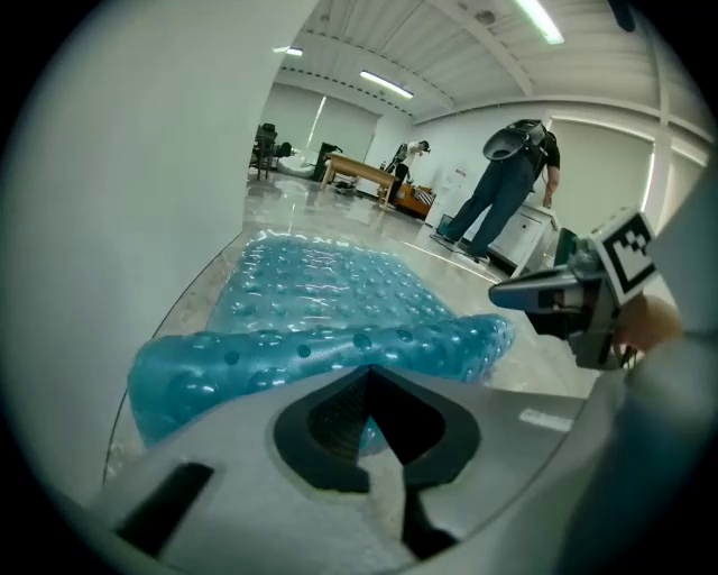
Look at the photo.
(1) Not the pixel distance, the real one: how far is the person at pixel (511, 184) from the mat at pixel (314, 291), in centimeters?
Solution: Approximately 162 centimeters.
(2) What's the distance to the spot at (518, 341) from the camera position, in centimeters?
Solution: Approximately 35 centimeters.
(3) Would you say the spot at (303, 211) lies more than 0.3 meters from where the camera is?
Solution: Yes.
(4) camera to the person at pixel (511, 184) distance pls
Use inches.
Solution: Approximately 38 inches.
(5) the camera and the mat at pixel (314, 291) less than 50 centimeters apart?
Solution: Yes.
